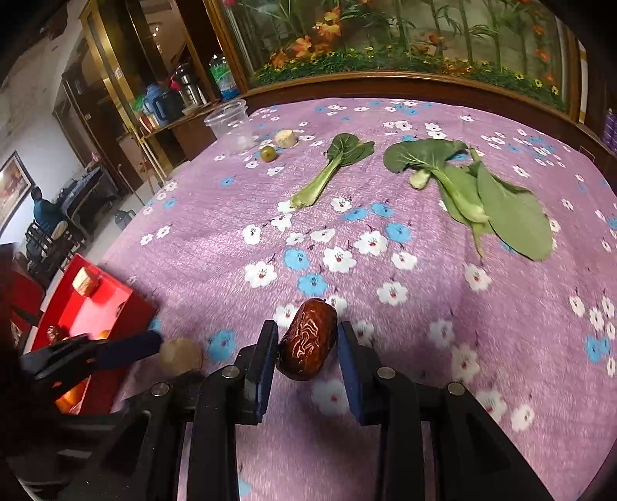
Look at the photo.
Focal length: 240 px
less depth (the surface at (246, 264) vs the surface at (434, 303)):
surface at (434, 303)
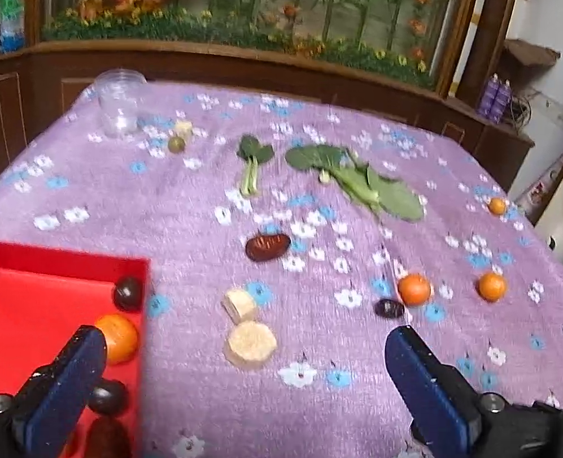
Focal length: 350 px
less depth (the surface at (63, 100) vs the surface at (256, 99)):
surface at (256, 99)
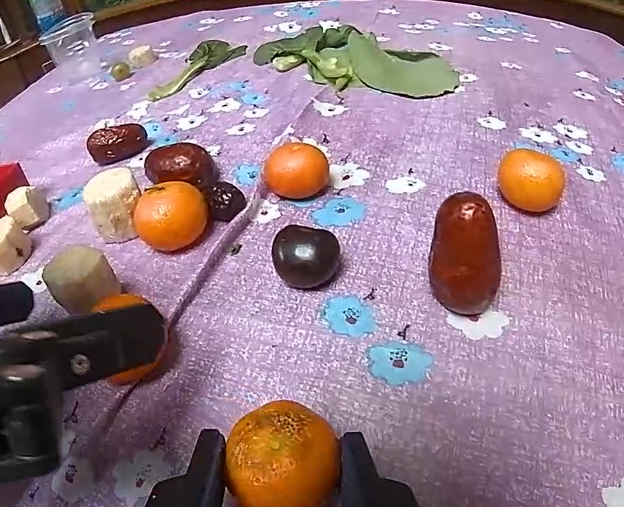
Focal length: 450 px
less depth (the surface at (310, 277) vs the surface at (150, 43)):
surface at (310, 277)
